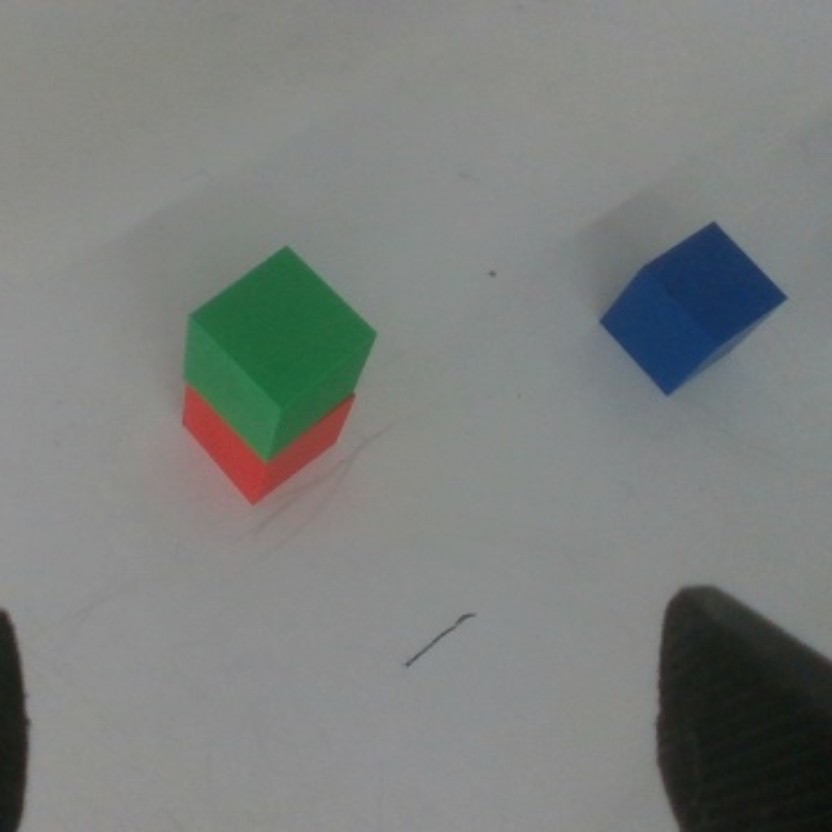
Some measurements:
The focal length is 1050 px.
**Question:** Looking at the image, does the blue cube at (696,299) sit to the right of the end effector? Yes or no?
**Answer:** yes

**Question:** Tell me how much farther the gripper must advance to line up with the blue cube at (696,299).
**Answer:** The blue cube at (696,299): 0.365 meters.

